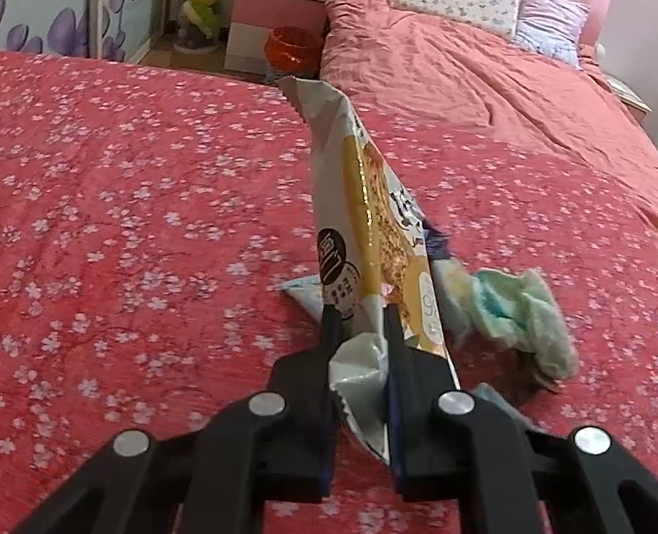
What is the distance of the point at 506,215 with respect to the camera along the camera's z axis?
0.391 metres

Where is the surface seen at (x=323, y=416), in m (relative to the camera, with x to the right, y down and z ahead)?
(-0.001, 0.027, 0.077)

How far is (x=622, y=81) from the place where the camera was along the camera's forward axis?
218.0cm

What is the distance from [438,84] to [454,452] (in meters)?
1.276

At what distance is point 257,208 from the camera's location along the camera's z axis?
0.316 m

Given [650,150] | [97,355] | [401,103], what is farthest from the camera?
[650,150]

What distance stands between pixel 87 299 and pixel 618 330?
0.407 m

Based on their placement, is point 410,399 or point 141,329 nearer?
point 410,399

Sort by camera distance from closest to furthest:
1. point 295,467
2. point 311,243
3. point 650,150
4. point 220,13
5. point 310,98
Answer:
point 295,467, point 310,98, point 311,243, point 650,150, point 220,13

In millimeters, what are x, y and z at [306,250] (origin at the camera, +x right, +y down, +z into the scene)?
(-16, -11, 301)

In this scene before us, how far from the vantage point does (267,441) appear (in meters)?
0.073

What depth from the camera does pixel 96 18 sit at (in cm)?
119.4

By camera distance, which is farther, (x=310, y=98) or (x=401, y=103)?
(x=401, y=103)

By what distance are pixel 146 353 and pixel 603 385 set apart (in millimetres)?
316

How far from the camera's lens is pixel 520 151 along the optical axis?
486mm

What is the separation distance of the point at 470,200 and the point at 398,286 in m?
0.290

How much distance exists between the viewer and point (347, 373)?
0.296 ft

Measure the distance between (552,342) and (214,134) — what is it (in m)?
0.310

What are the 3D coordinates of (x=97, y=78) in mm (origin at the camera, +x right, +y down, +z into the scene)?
(-245, -186, 382)

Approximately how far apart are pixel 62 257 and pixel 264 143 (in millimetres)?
199

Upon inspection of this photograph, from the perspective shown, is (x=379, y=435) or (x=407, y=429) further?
(x=379, y=435)

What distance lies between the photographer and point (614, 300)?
34.8 cm

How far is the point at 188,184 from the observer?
31.5cm
